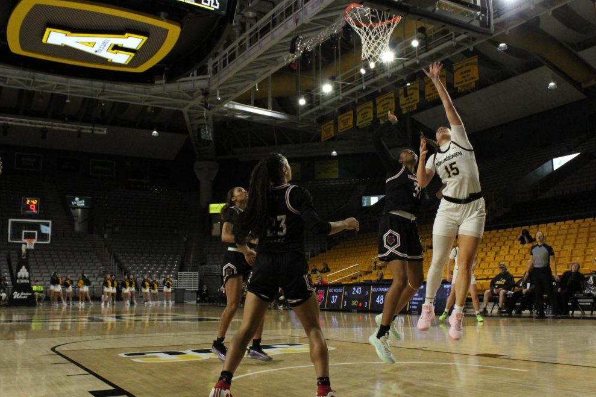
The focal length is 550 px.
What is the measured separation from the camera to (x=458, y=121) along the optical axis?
519cm

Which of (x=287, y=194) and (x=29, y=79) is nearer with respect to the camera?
(x=287, y=194)

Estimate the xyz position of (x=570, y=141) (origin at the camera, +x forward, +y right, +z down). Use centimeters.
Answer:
(2384, 1211, -252)

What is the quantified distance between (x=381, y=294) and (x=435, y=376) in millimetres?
10778

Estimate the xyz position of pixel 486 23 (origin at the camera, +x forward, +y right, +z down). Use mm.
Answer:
(7323, 2561, -2380)

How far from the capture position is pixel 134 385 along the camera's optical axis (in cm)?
405

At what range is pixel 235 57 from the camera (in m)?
20.4

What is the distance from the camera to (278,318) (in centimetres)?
1301

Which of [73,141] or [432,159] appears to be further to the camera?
[73,141]

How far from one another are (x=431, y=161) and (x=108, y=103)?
89.3 feet

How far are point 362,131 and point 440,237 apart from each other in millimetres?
24410

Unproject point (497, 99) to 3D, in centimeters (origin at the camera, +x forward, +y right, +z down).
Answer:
(2491, 923, -457)

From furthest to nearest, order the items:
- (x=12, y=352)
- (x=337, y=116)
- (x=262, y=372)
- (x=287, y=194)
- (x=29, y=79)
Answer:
(x=337, y=116) → (x=29, y=79) → (x=12, y=352) → (x=262, y=372) → (x=287, y=194)

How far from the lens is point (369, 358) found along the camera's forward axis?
542 centimetres

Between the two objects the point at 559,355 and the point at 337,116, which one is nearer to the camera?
the point at 559,355

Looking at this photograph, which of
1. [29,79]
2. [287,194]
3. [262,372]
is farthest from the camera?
[29,79]

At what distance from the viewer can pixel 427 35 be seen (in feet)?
56.3

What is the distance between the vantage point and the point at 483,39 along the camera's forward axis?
16520 millimetres

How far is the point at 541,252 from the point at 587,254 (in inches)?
225

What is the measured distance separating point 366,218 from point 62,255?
16420 millimetres

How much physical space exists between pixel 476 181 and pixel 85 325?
8753 mm

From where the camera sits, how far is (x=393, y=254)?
5191 millimetres

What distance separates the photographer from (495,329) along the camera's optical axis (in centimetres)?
839
